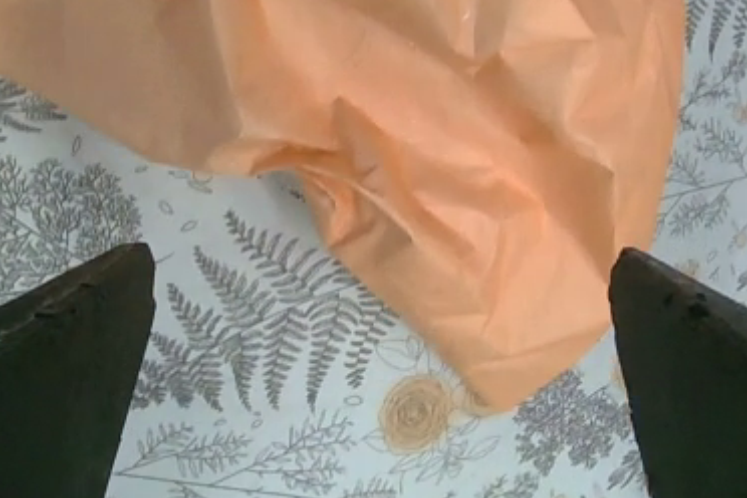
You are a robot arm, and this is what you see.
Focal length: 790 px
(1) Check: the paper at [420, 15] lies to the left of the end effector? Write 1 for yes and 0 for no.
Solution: 0
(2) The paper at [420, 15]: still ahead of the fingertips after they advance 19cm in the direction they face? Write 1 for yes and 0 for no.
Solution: 0
